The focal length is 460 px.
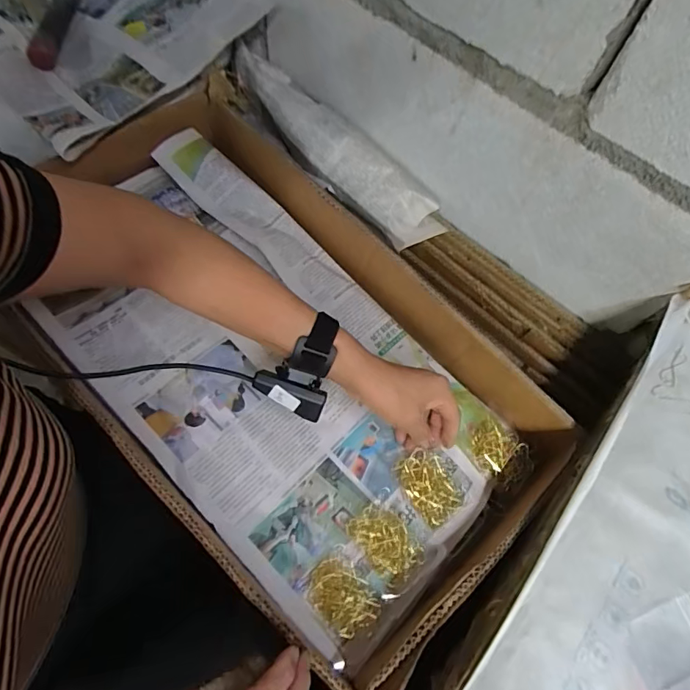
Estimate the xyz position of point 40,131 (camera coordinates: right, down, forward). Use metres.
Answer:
(-0.302, -0.212, 0.453)

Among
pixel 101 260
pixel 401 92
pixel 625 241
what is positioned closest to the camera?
pixel 101 260

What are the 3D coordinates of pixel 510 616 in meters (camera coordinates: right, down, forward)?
(0.125, 0.206, 0.353)

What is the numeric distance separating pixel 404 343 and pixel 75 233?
1.104 feet

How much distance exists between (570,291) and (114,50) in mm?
610

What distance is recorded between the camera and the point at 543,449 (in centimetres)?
49.0

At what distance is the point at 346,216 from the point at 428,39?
0.632ft

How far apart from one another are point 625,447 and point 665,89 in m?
0.300

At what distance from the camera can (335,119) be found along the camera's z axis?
1.918ft

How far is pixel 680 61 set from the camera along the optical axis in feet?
1.142

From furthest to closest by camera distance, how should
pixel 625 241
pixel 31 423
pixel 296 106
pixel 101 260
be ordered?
pixel 296 106 → pixel 625 241 → pixel 101 260 → pixel 31 423

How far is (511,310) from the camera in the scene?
579 millimetres

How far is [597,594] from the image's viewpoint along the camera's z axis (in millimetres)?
367

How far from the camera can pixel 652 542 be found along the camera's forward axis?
388 mm

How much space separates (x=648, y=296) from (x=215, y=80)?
565mm

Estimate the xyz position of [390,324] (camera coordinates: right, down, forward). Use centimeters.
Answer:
(5.2, -2.4, 53.1)

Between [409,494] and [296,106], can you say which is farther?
[296,106]

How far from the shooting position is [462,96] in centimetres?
48.5

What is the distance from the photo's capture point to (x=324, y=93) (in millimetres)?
583

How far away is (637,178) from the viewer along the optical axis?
0.424 metres

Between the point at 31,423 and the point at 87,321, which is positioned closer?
the point at 31,423

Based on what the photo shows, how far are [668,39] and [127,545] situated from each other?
656mm
